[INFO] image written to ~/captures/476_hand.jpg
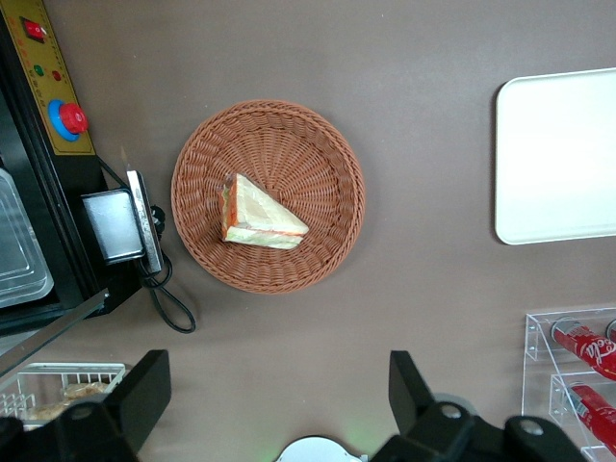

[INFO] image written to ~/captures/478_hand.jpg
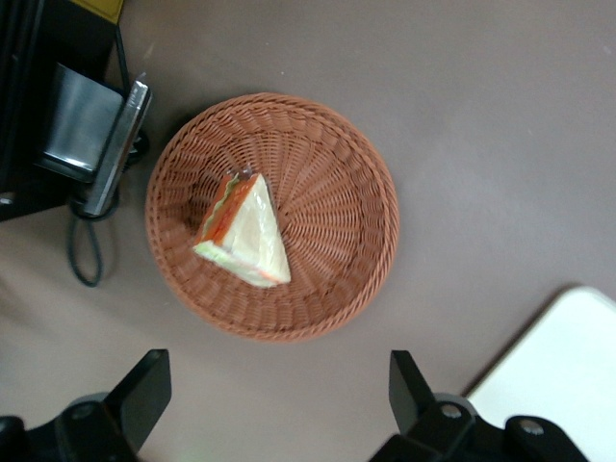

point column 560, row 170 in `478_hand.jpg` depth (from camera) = 0.448 meters
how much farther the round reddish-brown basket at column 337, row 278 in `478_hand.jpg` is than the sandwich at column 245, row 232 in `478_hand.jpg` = 0.100 meters
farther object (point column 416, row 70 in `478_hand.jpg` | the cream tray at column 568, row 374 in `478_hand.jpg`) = The cream tray at column 568, row 374 in `478_hand.jpg`
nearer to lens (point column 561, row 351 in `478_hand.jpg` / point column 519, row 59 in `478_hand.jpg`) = Point column 519, row 59 in `478_hand.jpg`
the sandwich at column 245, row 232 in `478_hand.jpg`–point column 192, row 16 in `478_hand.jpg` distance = 0.258 meters
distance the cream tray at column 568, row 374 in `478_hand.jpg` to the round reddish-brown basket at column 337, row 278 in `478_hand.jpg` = 0.354 meters
